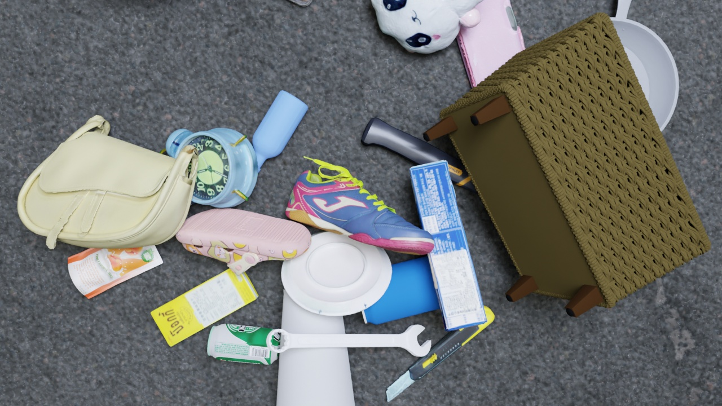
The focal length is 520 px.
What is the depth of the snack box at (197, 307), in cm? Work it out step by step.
Opposite edges: (159, 329), (250, 279)
Real size parallel to the image plane ≈ 15.7 cm
Apparent size = √((250 - 159)² + (329 - 279)²) = 104 px
Distance from the camera = focal length × real size / apparent size = 520 × 15.7 / 104 = 78.5 cm
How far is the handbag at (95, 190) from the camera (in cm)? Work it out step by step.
Opposite edges: (21, 186), (194, 186)
Real size parallel to the image plane ≈ 23.7 cm
Apparent size = 194 - 21 = 173 px
Distance from the camera = focal length × real size / apparent size = 520 × 23.7 / 173 = 71.2 cm
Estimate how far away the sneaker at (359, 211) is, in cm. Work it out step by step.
Opposite edges: (289, 195), (434, 242)
Real size parallel to the image plane ≈ 20.6 cm
Apparent size = √((434 - 289)² + (242 - 195)²) = 152 px
Distance from the camera = focal length × real size / apparent size = 520 × 20.6 / 152 = 70.5 cm
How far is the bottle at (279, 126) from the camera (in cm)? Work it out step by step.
Opposite edges: (300, 100), (257, 171)
Real size parallel to the image plane ≈ 12.3 cm
Apparent size = √((300 - 257)² + (171 - 100)²) = 83 px
Distance from the camera = focal length × real size / apparent size = 520 × 12.3 / 83 = 77.1 cm
